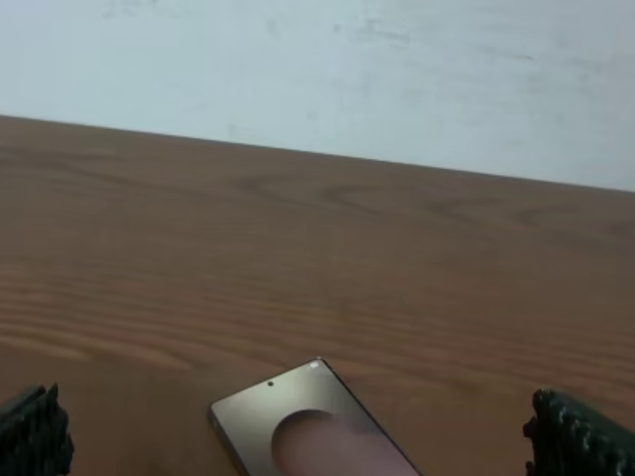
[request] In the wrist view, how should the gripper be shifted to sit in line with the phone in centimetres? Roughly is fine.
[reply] right 1, then down 15
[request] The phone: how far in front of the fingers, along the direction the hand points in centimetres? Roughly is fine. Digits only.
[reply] 11
